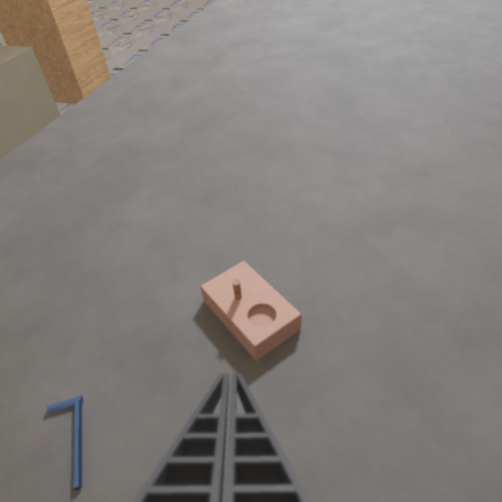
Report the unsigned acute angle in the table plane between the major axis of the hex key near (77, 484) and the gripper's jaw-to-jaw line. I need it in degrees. About 74°.
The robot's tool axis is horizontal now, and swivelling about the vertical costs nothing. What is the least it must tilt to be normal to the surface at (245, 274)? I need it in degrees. About 90°.
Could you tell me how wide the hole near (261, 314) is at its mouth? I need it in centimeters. About 1.8 centimetres.
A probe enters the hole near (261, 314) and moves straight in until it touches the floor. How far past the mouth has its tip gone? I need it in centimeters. About 0.5 centimetres.
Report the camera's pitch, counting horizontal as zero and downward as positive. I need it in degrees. About 44°.
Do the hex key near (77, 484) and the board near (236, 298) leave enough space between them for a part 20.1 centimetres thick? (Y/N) N.
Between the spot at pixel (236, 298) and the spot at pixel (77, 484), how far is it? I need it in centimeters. About 12.9 centimetres.
